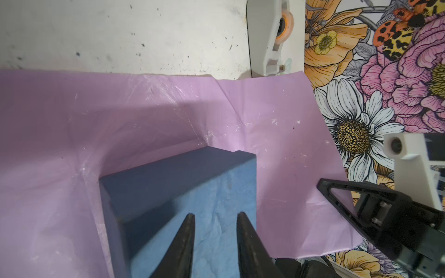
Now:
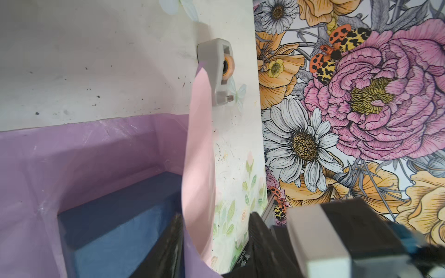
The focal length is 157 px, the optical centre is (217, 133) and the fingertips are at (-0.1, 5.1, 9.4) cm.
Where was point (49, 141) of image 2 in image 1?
[90, 91]
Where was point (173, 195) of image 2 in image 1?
[229, 169]
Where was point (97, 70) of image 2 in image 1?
[143, 11]
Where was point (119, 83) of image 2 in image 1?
[165, 32]
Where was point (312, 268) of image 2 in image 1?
out of view
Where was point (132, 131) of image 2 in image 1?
[176, 93]
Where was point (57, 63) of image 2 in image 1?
out of view
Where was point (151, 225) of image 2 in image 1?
[204, 205]
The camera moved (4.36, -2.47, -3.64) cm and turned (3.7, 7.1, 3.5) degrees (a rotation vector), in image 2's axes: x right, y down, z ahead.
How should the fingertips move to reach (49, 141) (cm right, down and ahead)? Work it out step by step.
Match in image 1: (90, 91)
Lens distortion: small
Without the rotation = (90, 91) rotated by (-3.7, -7.1, -3.5) degrees = (54, 107)
Parallax in y = 107 - 141 = -34 px
Pixels from centre = 107 - 133 = -26 px
Depth = (focal length · move down - pixels from centre · move ahead) / parallax = (157 · (-2.47) - (-26) · (-3.64)) / (-34) = (-387.79 - 94.64) / (-34) = -482.43 / (-34) = 14.2 cm
Right of the camera = (x - centre x) · depth / focal length = (49 - 217) · 14.2 / 157 = -15.2 cm
Down from the camera = (y - centre y) · depth / focal length = (141 - 133) · 14.2 / 157 = 0.7 cm
Offset = (right, down, depth) - fingertips = (-15.2, 0.7, 14.2) - (-0.1, 5.1, 9.4) = (-15.1, -4.4, 4.8) cm
Would the fingertips close on that exact spot? no
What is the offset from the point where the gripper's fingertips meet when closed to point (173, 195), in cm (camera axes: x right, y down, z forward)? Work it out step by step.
Match in image 1: (229, 169)
Lens distortion: small
Without the rotation = (229, 169) rotated by (-3.7, -7.1, -3.5) degrees = (212, 180)
Parallax in x = 212 - 173 = 39 px
Pixels from centre = 212 - 217 = -5 px
Depth = (focal length · move right - pixels from centre · move ahead) / parallax = (157 · 4.36 - (-5) · (-3.64)) / 39 = (684.52 - 18.2) / 39 = 666.32 / 39 = 17.1 cm
Right of the camera ≈ -4.8 cm
Down from the camera ≈ 6.3 cm
Offset = (right, down, depth) - fingertips = (-4.8, 6.3, 17.1) - (-0.1, 5.1, 9.4) = (-4.7, 1.2, 7.7) cm
Would the fingertips close on that exact spot? no
